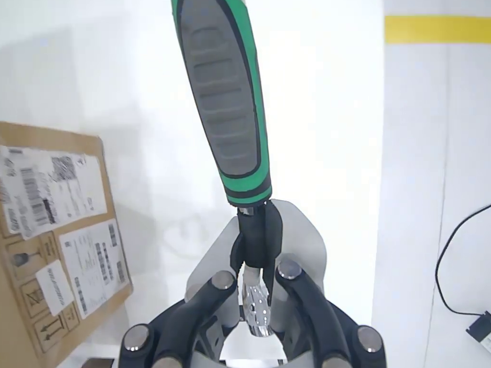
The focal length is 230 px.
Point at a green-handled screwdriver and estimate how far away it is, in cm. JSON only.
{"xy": [209, 6], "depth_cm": 6.2}
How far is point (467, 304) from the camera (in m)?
0.94
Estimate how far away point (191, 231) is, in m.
0.34
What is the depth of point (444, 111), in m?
0.82
